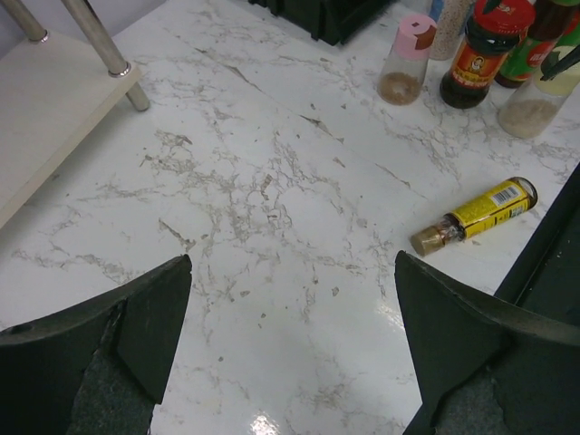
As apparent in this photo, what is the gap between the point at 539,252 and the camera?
420 mm

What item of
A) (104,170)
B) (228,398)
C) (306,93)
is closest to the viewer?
(228,398)

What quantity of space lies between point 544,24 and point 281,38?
0.369m

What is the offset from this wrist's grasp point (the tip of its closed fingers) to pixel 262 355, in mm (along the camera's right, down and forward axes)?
(-34, 129, 233)

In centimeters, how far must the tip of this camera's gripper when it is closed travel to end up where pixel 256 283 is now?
27.5

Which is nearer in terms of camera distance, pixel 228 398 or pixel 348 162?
pixel 228 398

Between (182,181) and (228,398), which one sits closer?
(228,398)

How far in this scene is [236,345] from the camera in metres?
0.387

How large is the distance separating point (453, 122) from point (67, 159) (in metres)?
0.550

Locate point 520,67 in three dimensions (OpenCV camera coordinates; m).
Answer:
(0.315, -0.211, 0.491)

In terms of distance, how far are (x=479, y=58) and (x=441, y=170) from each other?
0.467 feet

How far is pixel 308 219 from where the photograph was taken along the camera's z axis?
1.467 ft

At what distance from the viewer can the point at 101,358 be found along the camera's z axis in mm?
81

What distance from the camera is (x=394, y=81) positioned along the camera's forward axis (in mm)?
490

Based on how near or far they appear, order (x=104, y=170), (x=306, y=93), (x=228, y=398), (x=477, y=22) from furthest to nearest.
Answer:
1. (x=306, y=93)
2. (x=104, y=170)
3. (x=477, y=22)
4. (x=228, y=398)

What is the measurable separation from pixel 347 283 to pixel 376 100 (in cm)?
28.1

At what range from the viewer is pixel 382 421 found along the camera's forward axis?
0.352 metres

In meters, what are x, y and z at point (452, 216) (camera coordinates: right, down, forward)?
(0.181, -0.003, 0.406)

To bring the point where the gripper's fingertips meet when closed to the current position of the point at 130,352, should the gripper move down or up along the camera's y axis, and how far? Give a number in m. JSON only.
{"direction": "down", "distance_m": 0.018}

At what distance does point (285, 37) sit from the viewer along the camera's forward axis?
587mm

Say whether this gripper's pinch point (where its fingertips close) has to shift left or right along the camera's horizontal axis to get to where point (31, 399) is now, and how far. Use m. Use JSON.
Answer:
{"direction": "left", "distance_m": 0.044}

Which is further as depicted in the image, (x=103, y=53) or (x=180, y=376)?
(x=103, y=53)

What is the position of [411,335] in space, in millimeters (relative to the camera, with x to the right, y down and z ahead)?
(42, 42, 127)

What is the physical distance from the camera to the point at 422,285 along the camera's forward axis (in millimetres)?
116

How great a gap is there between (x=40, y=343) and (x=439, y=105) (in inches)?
21.80

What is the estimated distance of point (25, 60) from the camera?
0.492 meters

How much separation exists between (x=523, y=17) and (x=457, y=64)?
8.5 centimetres
